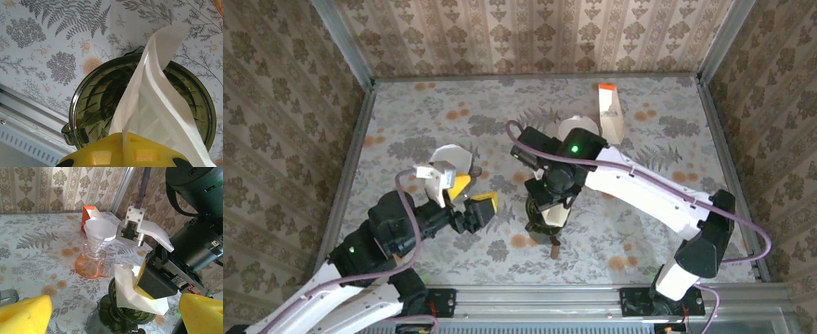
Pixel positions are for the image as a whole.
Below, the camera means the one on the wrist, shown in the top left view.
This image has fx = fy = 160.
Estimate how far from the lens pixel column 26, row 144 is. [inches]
Roughly 14.1 inches.
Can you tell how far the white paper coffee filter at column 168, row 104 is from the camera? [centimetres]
I'd estimate 12.0 centimetres.
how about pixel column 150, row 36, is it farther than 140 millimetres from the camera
Yes.
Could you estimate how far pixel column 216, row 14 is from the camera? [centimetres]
Looks like 23.4 centimetres.
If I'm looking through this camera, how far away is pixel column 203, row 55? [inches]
10.0 inches.
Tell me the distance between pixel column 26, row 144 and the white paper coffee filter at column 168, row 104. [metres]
Roughly 0.350 metres in a straight line.
